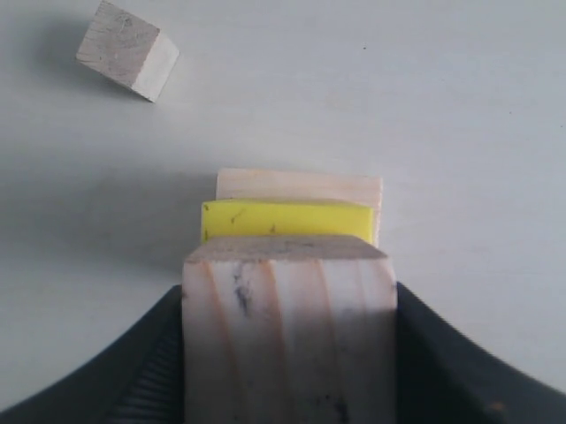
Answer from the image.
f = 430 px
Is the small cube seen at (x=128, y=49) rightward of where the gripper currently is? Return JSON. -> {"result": false}
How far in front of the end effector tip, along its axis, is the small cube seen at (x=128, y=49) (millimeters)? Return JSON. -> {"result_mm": 160}
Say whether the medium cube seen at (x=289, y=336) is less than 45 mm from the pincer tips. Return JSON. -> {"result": true}
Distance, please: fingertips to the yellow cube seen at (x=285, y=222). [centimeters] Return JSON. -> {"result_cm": 3.9}
